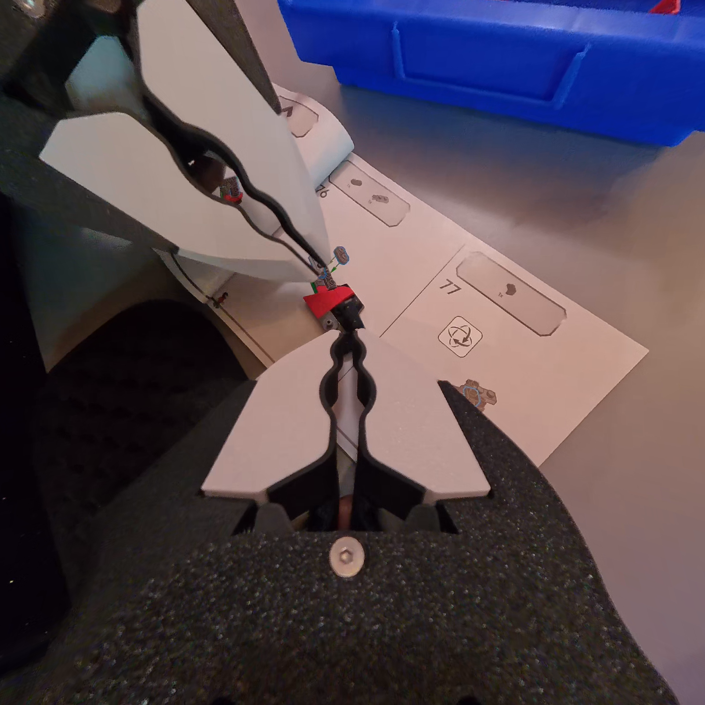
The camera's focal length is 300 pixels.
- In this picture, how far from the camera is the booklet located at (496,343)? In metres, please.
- 0.144 metres
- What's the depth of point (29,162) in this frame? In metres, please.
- 0.085 metres
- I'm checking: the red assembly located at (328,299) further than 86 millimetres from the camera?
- yep
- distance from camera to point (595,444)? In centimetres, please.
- 12.8 centimetres
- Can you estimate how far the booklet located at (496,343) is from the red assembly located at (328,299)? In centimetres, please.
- 8.7 centimetres
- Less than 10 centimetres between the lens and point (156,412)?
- nope
